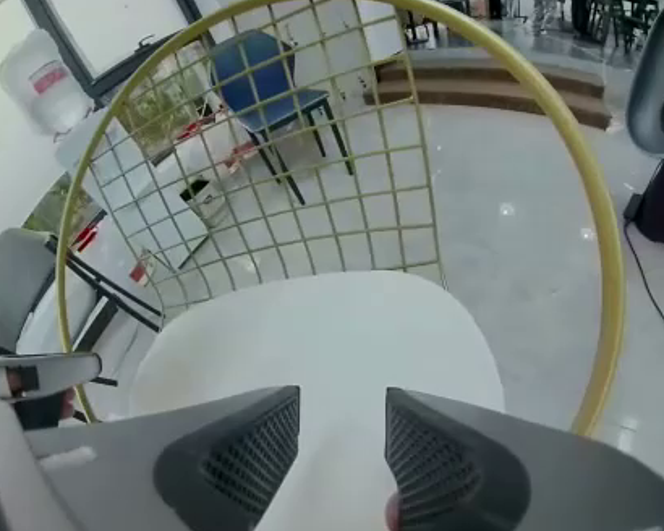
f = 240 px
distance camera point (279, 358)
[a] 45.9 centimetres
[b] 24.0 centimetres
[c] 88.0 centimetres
b
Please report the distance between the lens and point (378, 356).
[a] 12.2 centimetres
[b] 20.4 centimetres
b
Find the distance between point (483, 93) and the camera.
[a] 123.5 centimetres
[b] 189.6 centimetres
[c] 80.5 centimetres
a
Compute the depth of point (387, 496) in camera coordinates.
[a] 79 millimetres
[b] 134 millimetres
b
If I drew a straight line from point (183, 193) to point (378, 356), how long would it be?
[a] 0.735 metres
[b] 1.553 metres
b
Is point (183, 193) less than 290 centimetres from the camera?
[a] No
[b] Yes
b
